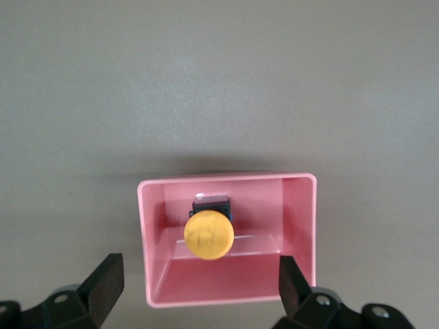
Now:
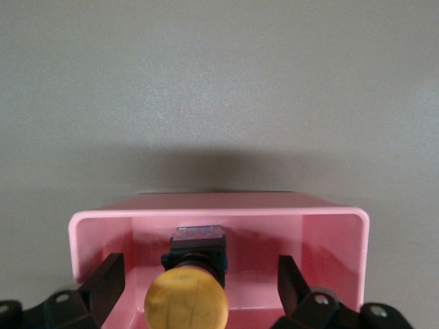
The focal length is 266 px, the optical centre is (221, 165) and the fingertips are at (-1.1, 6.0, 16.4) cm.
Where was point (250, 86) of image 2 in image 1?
[242, 98]
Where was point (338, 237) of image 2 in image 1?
[300, 197]
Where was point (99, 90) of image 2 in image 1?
[139, 104]
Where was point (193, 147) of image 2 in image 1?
[205, 142]
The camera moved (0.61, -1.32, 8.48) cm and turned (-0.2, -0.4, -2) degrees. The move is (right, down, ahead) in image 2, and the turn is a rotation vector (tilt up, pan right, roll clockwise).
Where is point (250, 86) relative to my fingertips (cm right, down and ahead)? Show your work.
Same point in image 1: (242, 98)
Lens distortion: small
Without the rotation = (242, 98) rotated by (0.2, 0.4, 2) degrees = (246, 98)
Disparity in y = 98 - 86 = 12 px
Pixels from centre = 98 - 165 = -67 px
Depth = (focal length · move down - pixels from centre · move ahead) / disparity = (266 · (-1.32) - (-67) · 8.48) / 12 = (-351.12 - (-568.16)) / 12 = 217.04 / 12 = 18.1 cm
Right of the camera = (x - centre x) · depth / focal length = (250 - 221) · 18.1 / 266 = 2.0 cm
Down from the camera = (y - centre y) · depth / focal length = (86 - 165) · 18.1 / 266 = -5.4 cm
From the fingertips = (right, down, depth) - fingertips = (2.0, -5.4, 18.1) - (-1.1, 6.0, 16.4) = (3.1, -11.4, 1.7) cm
Would the fingertips close on that exact spot? no
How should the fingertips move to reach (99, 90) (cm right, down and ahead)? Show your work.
Same point in image 1: (139, 104)
Lens distortion: small
Without the rotation = (139, 104) rotated by (0.2, 0.4, 2) degrees = (143, 100)
Disparity in x = 143 - 99 = 44 px
Pixels from centre = 143 - 221 = -78 px
Depth = (focal length · move right - pixels from centre · move ahead) / disparity = (266 · 0.61 - (-78) · 8.48) / 44 = (162.26 - (-661.44)) / 44 = 823.7 / 44 = 18.7 cm
Right of the camera = (x - centre x) · depth / focal length = (99 - 221) · 18.7 / 266 = -8.6 cm
Down from the camera = (y - centre y) · depth / focal length = (90 - 165) · 18.7 / 266 = -5.3 cm
From the fingertips = (right, down, depth) - fingertips = (-8.6, -5.3, 18.7) - (-1.1, 6.0, 16.4) = (-7.5, -11.3, 2.3) cm
Would the fingertips close on that exact spot? no
